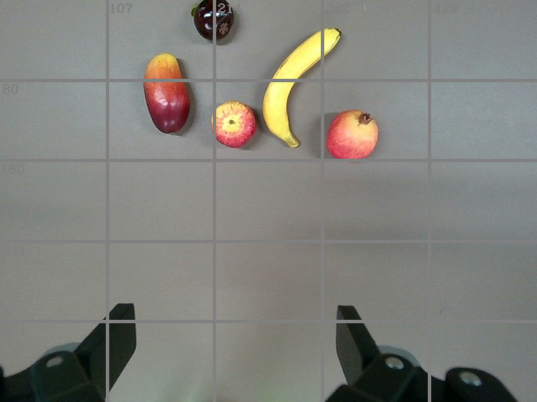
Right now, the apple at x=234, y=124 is 38.7 centimeters from the gripper tips.
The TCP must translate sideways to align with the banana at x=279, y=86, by 4.4 centimeters right.
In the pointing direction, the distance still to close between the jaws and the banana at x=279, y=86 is 37.8 centimeters.
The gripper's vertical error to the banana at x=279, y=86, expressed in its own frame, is 19.5 centimeters up.
